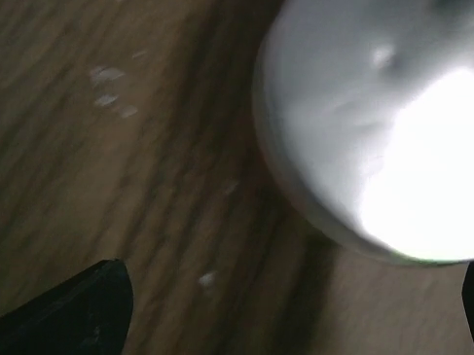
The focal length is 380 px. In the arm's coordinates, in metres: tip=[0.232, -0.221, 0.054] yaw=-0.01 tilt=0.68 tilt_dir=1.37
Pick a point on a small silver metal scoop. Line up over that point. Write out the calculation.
Small silver metal scoop: at (423, 103)
Where the gripper would land: (279, 267)
Offset right in the image: about 0.025 m
Offset up in the image: about 0.038 m
Image right, in the arm's axes = (cos(yaw), sin(yaw)) = (cos(-0.01), sin(-0.01)) = (1.000, -0.010)
Image up, in the arm's axes = (-sin(yaw), cos(yaw)) = (0.010, 1.000)
Move = offset right * image right + offset up * image up = 0.025 * (1.000, -0.010) + 0.038 * (0.010, 1.000) = (0.025, 0.038) m
Target = tip + move = (0.232, -0.221) + (0.025, 0.038) = (0.257, -0.183) m
Length of the move = sqrt(0.025^2 + 0.038^2) = 0.045 m
Already lined up (within 0.02 m)? 0.045 >= 0.02, so no
